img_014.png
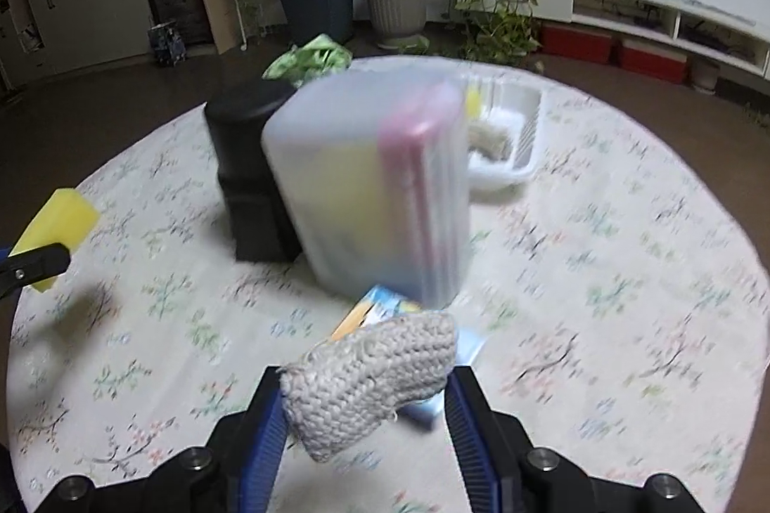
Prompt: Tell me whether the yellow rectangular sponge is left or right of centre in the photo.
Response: left

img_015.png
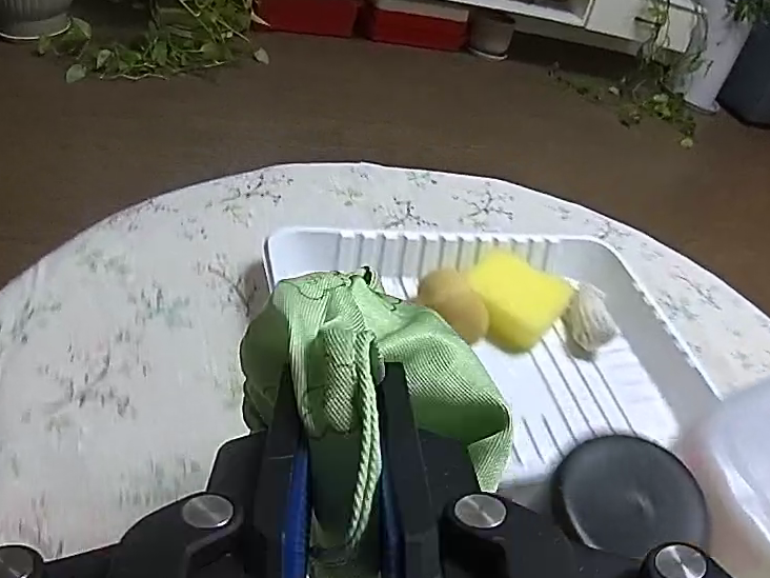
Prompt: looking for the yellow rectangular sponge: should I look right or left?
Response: right

